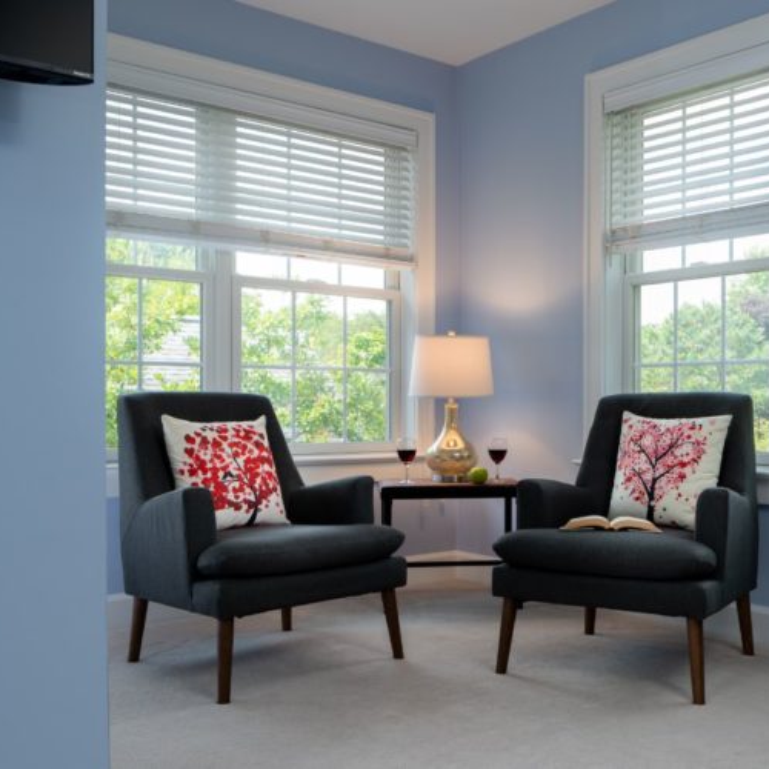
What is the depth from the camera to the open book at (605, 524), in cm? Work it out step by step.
Opposite edges: (561, 527), (659, 528)
Real size across the line of sight: about 33.4 cm
Size in pixels = sqrt((659 - 561)^2 + (528 - 527)^2) = 98 px
Focal length: about 950 px
Distance from the camera = focal length * real size / size in pixels = 950 * 33.4 / 98 = 323.8 cm
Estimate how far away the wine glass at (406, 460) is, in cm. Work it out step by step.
Opposite edges: (399, 438), (409, 482)
Real size across the line of sight: about 18.8 cm
Size in pixels = sqrt((409 - 399)^2 + (482 - 438)^2) = 45 px
Distance from the camera = focal length * real size / size in pixels = 950 * 18.8 / 45 = 396.9 cm
